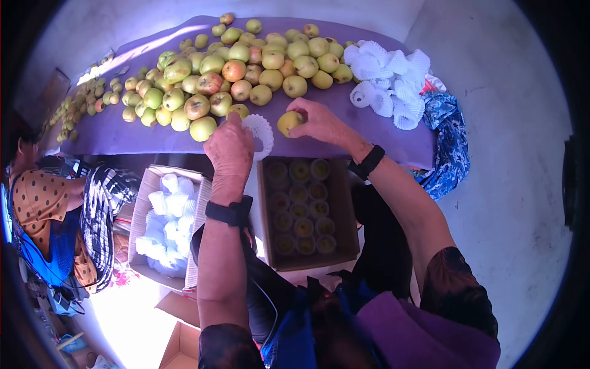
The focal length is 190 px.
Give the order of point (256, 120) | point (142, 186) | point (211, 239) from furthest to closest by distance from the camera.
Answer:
point (142, 186), point (256, 120), point (211, 239)

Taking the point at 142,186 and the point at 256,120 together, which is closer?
the point at 256,120

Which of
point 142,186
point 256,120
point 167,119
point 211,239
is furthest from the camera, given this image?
point 142,186

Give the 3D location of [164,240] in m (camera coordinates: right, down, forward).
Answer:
(-0.458, 0.212, 0.560)

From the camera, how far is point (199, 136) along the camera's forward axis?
1.277ft

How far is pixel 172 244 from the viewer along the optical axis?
569 millimetres

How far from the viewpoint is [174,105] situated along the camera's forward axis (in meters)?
0.385

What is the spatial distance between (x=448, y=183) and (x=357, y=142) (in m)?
0.421

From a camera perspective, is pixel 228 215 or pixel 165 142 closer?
pixel 228 215

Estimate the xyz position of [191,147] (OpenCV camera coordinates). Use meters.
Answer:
(-0.245, -0.089, 0.423)

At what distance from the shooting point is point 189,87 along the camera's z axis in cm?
39.4

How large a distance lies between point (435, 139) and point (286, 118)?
0.500 metres

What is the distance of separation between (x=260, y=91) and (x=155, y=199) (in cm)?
54.3

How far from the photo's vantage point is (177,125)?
40.1 centimetres

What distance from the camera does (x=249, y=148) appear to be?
296mm

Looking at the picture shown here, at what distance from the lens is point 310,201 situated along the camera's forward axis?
0.790m

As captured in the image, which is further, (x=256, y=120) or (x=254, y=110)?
(x=254, y=110)

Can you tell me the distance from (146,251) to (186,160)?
51.8cm

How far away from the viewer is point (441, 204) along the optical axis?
0.565 metres

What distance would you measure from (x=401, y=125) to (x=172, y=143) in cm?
64.5

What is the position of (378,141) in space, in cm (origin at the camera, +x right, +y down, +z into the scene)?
(23.6, -11.0, 45.1)

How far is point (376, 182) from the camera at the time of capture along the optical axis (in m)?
0.319

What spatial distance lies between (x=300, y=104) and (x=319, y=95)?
7.13 inches
